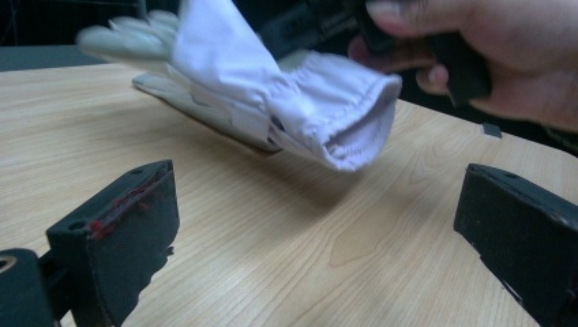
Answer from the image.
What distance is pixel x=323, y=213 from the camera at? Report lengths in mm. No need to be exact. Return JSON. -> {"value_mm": 206}
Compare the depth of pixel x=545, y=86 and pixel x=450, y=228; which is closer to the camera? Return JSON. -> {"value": "pixel x=545, y=86"}
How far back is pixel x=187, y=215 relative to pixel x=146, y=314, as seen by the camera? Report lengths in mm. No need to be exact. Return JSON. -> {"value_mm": 58}
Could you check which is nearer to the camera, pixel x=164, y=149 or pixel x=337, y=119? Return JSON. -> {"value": "pixel x=337, y=119"}
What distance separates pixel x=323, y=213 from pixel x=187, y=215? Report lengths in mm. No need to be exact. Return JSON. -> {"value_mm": 91}
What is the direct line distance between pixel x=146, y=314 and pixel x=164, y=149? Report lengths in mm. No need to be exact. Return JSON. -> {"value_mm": 155}
